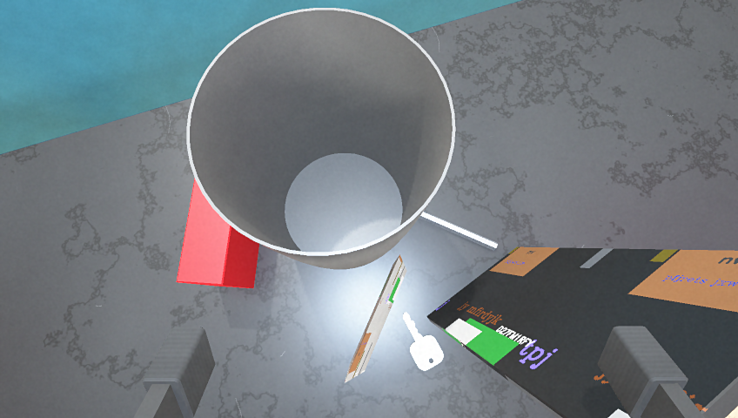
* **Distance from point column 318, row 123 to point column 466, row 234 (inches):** 6.1 in
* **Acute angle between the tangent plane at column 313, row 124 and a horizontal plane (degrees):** 87°
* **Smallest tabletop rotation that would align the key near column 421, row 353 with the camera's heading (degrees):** 30°
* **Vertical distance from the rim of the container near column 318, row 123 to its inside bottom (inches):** 6.7 in
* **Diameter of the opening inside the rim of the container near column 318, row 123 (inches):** 4.7 in
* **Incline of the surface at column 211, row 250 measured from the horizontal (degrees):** 0°
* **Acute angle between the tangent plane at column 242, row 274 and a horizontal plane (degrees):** 90°
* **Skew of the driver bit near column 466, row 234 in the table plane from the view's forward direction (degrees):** 67°
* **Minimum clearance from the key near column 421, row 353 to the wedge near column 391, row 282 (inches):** 0.4 in
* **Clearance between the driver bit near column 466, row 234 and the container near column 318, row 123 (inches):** 0.5 in
